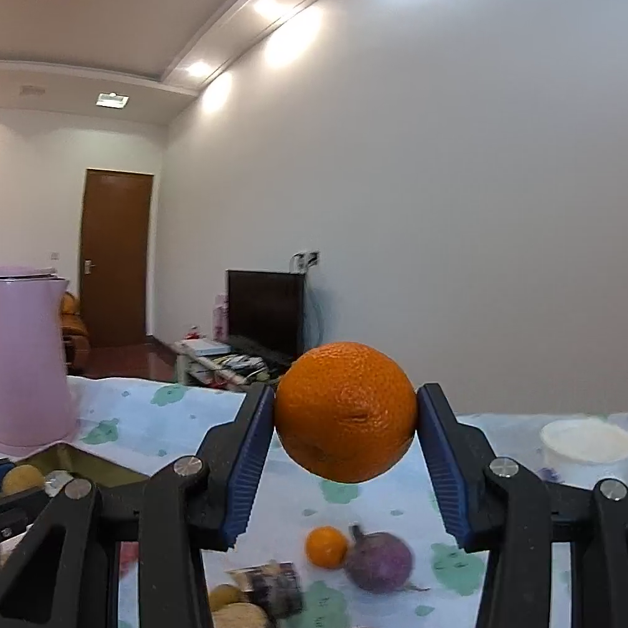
Query: If this image were rotated a full 360 degrees, on which side of the orange at (346, 408) would the pink kettle at (20, 383) be, left or right?
Result: Left.
Query: If y counts upward from the bottom of the image, does max(y of the pink kettle at (20, 383), y of the purple-brown fruit at (381, 560)) equal the y of the pink kettle at (20, 383)?
Result: Yes.
Query: Which piece, right or left, would the orange at (346, 408) land in if the picture were sliced top to bottom at a point between the orange at (346, 408) and the pink kettle at (20, 383)?
Result: Right.
Query: Suppose the wrist-camera picture is spun 180 degrees. Of the orange at (346, 408) or the purple-brown fruit at (381, 560), which ends up closer to the image's top?
Result: The purple-brown fruit.
Query: Applying a synthetic depth-of-field filter focused right near the lens, which would lose less detail, the pink kettle at (20, 383) or the orange at (346, 408)?
Result: The orange.
